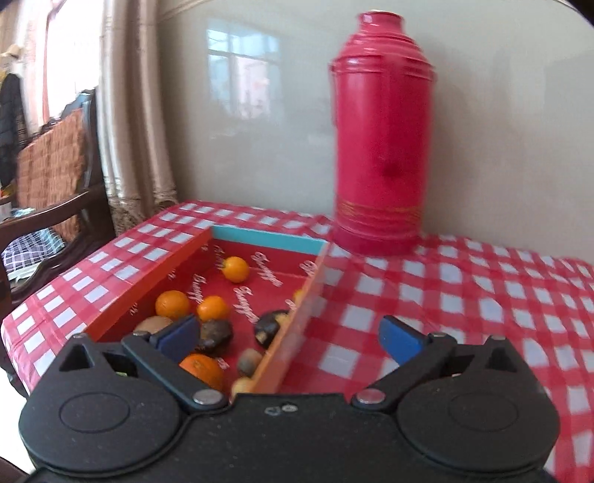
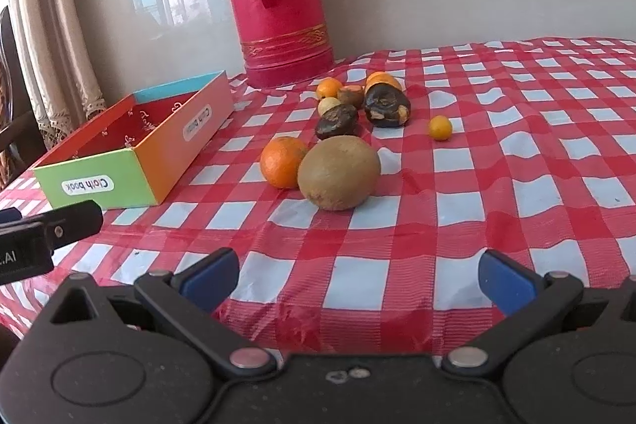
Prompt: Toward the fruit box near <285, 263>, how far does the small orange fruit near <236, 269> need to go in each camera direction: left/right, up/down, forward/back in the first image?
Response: 6.1 cm right; 0.6 cm up; 1.3 cm forward.

